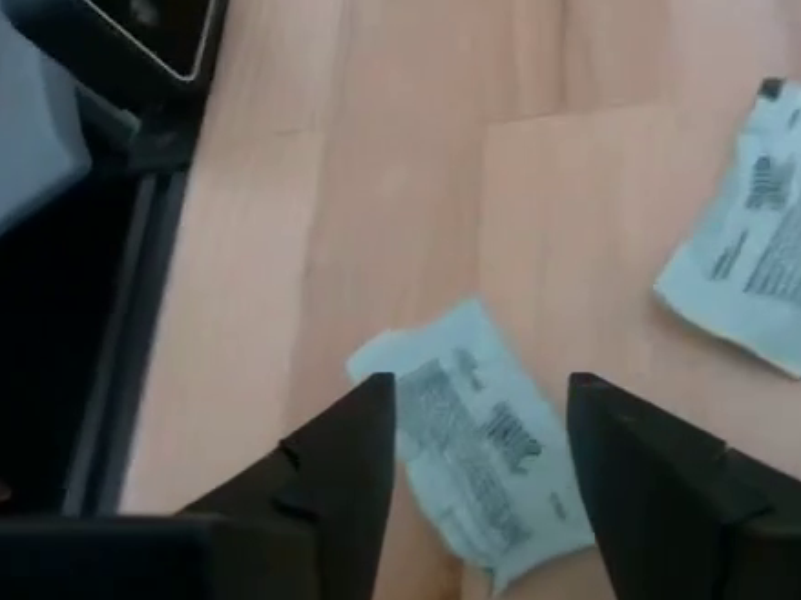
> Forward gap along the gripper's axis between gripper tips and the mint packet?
1.4cm
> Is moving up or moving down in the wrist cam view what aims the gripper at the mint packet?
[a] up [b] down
[b]
